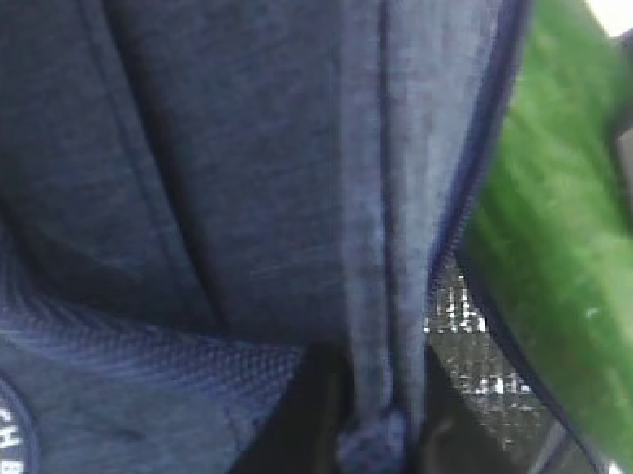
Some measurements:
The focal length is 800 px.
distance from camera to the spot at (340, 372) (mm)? 106 millimetres
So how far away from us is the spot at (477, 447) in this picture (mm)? 89 millimetres
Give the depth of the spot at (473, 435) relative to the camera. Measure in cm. 9.1 centimetres
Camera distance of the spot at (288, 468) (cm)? 8.5 centimetres
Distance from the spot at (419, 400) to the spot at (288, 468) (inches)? 0.8 inches
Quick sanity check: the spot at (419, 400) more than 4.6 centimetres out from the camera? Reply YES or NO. YES
